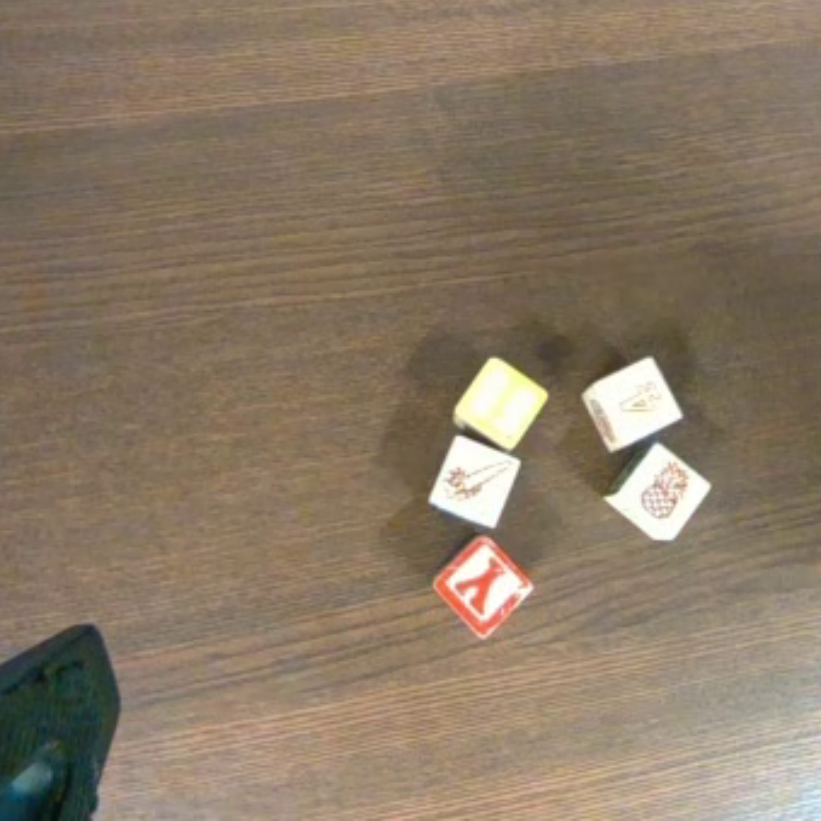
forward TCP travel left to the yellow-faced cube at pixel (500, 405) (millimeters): 229
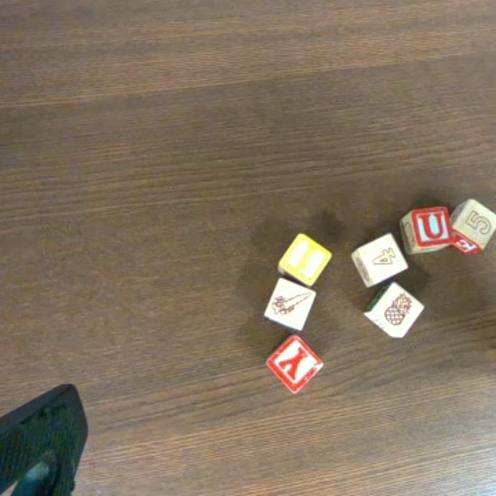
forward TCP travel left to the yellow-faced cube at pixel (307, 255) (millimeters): 231
